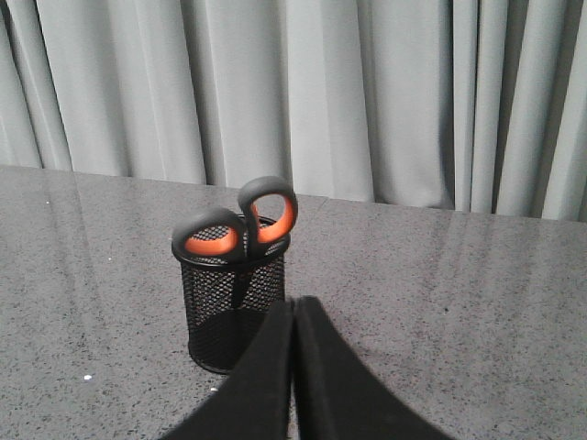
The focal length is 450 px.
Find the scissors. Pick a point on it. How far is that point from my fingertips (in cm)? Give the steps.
Where the fingertips would meet: at (299, 332), depth ≈ 11.7 cm
Scissors: at (229, 247), depth ≈ 28.8 cm
Forward = object depth - fingertip depth = 28.8 - 11.7 = 17.1 cm
Right of the fingertips ≈ -4.4 cm
Down from the fingertips ≈ -0.8 cm
Straight-line distance = √(forward² + right² + down²) = √(17.1² + (-4.4)² + (-0.8)²) = 17.7 cm
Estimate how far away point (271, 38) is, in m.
0.655
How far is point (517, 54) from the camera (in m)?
0.574
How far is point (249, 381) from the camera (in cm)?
7.6
